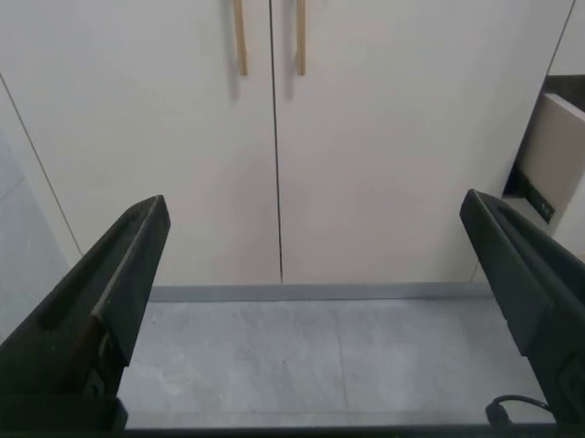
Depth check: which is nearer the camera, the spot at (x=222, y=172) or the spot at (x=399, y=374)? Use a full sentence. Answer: Of the spot at (x=222, y=172) and the spot at (x=399, y=374), nearest the camera position is the spot at (x=222, y=172).
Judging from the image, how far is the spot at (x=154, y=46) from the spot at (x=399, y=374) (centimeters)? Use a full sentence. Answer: The spot at (x=154, y=46) and the spot at (x=399, y=374) sit about 76.0 cm from each other.
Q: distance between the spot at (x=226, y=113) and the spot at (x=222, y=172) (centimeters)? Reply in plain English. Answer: Straight-line distance, the spot at (x=226, y=113) to the spot at (x=222, y=172): 10.9 cm.
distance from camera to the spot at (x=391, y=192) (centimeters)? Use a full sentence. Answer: Relative to the camera, the spot at (x=391, y=192) sits at a depth of 73.7 cm.
